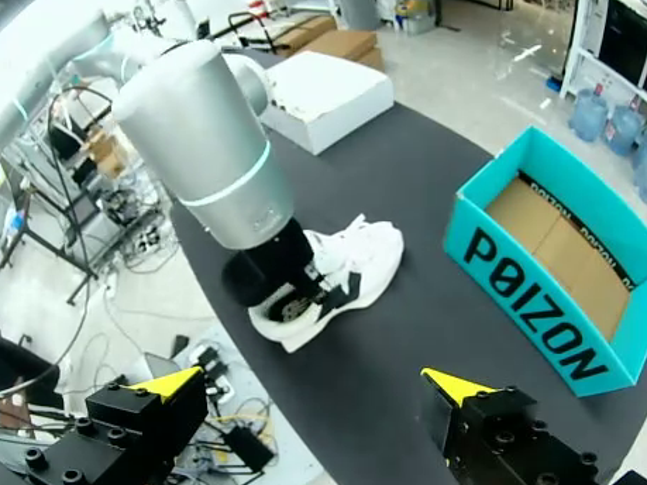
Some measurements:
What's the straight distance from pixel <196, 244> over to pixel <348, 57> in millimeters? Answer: 1888 mm.
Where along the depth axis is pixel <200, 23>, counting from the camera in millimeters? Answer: 2074 mm.
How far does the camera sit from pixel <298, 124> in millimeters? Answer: 683 mm.
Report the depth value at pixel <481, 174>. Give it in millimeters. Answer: 419 mm.
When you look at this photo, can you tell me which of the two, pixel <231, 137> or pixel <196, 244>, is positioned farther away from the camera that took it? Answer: Pixel <196, 244>.
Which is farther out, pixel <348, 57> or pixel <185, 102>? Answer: Pixel <348, 57>.
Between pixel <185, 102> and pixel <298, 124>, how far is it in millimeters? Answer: 545 mm.
